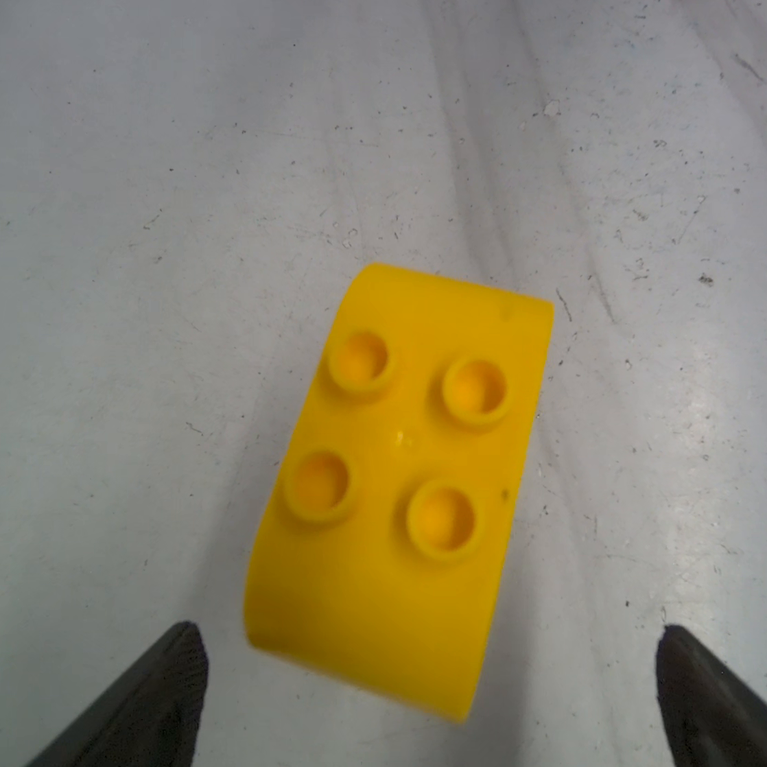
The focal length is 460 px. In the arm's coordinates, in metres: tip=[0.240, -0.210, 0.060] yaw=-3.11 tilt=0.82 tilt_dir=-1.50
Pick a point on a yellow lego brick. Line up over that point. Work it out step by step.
Yellow lego brick: pixel (387, 522)
Where the gripper would land: (443, 622)
Gap right in the picture ≈ -0.004 m
Gap up in the picture ≈ 0.020 m
Picture right, in the arm's axes = (cos(yaw), sin(yaw)) = (cos(-3.11), sin(-3.11)) = (-1.000, -0.032)
Picture up, in the arm's axes = (-sin(yaw), cos(yaw)) = (0.032, -1.000)
Move = gap right × picture right + gap up × picture up = -0.004 × (-1.000, -0.032) + 0.020 × (0.032, -1.000) = (0.005, -0.020) m
Goal = tip + move = (0.240, -0.210) + (0.005, -0.020) = (0.245, -0.230) m
Length of the move = √(0.005² + (-0.020)²) = 0.021 m
Lined up before moving (within 0.02 m)? 0.021 ≥ 0.02, so no
